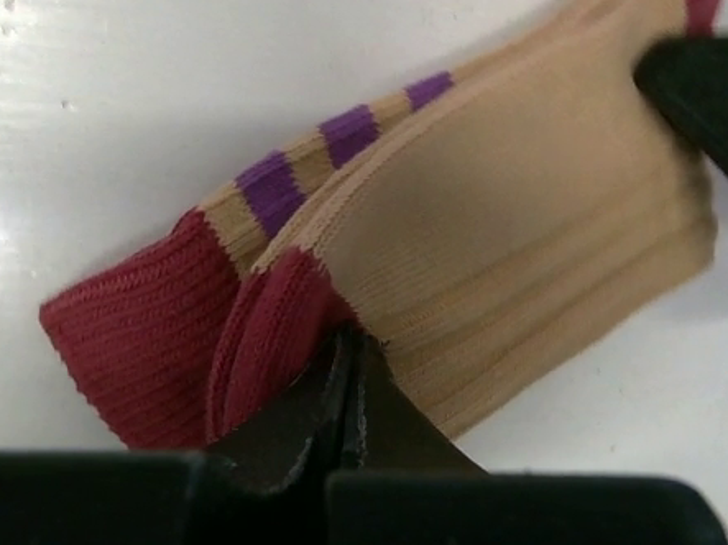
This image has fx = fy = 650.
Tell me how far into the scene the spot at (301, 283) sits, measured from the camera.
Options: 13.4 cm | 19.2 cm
13.4 cm
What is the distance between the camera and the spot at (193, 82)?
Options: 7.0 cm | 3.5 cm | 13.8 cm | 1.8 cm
13.8 cm
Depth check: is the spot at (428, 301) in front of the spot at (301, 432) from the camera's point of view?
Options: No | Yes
No
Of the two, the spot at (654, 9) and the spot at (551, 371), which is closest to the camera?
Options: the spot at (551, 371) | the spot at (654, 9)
the spot at (654, 9)
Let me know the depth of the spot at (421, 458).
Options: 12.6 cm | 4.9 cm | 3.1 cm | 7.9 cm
7.9 cm
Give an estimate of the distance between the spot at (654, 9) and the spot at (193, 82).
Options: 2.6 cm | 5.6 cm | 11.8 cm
11.8 cm
